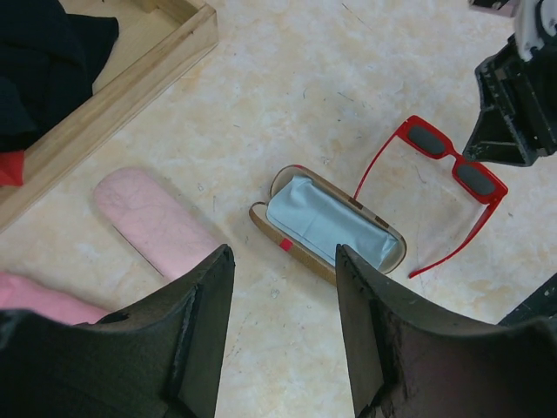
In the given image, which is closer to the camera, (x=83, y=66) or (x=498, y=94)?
(x=498, y=94)

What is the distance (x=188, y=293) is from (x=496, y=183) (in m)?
0.41

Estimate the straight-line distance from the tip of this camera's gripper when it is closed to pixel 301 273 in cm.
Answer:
23.0

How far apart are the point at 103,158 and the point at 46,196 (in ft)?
0.23

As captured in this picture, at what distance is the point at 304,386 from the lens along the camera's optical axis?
33.7cm

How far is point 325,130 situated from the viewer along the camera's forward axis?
433 millimetres

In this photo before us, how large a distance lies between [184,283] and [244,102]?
0.37 m

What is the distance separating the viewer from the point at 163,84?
41.2 centimetres

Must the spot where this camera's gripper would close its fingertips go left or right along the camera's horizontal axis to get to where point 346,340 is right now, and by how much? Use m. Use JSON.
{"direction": "right", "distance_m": 0.022}

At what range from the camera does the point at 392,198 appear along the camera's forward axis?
1.360 ft

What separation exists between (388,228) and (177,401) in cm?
30.1

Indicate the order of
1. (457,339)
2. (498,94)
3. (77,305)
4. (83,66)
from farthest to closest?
(83,66) > (77,305) > (498,94) > (457,339)

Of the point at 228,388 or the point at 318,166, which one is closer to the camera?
the point at 228,388

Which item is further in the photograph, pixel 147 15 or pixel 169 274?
pixel 147 15

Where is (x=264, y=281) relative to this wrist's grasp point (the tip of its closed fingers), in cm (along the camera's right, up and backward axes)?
(-2.1, -5.8, -21.5)

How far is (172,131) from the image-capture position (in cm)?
40.6

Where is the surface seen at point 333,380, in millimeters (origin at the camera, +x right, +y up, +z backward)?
(52, -173, -343)

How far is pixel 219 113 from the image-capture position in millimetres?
422

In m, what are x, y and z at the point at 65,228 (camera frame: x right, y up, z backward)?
(-0.230, -0.020, -0.356)

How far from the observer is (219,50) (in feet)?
1.48

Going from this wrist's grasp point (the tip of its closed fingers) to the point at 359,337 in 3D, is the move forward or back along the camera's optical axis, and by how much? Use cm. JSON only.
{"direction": "back", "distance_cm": 4.6}

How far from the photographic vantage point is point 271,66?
1.491 feet

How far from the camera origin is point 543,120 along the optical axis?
0.873 feet

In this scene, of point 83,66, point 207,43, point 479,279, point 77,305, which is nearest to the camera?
point 77,305

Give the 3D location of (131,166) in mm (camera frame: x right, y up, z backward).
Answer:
(-172, 49, -386)

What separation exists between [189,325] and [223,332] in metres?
0.05

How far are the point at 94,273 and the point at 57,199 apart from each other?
3.66 inches
